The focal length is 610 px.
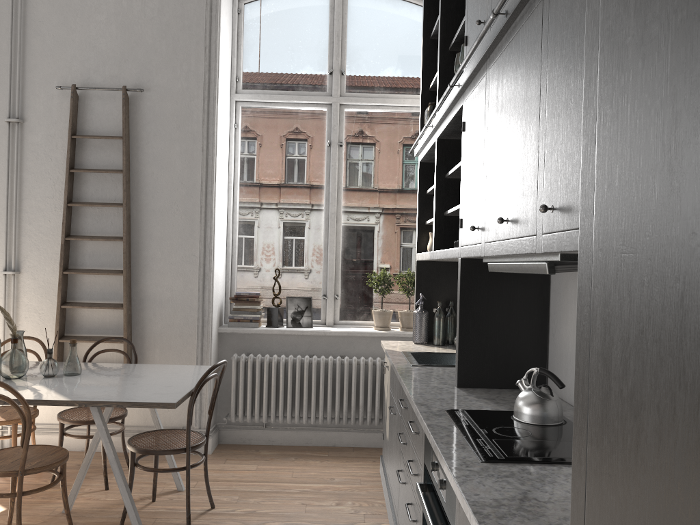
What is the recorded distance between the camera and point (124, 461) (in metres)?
4.45

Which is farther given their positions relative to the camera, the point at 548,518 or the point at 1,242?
the point at 1,242

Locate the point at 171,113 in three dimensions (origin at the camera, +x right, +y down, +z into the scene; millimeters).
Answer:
(-1369, -1188, 4660)

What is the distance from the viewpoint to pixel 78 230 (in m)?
4.66

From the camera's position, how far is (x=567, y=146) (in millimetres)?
1441

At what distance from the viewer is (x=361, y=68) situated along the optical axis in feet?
17.0

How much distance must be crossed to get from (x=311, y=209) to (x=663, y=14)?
4.61 m

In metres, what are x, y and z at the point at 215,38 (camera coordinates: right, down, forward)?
(-1.03, -1.76, 4.65)

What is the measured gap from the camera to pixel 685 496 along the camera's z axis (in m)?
0.57

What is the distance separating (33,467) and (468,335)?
220cm

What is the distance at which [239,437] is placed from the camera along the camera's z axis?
4.93m

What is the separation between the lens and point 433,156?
4062 mm

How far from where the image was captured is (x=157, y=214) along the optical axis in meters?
4.66

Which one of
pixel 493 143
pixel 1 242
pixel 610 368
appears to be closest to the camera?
pixel 610 368

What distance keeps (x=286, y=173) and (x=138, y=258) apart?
1.41 meters

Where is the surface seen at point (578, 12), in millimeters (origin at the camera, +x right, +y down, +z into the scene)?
(526, -587, 1396)

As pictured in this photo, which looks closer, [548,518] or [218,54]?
[548,518]

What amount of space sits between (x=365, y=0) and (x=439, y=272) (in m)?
2.53

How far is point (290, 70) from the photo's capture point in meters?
5.18

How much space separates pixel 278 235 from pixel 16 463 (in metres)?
2.71

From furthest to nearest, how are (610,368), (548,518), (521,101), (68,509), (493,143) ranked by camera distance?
(68,509) → (493,143) → (521,101) → (548,518) → (610,368)

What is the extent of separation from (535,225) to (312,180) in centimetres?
367
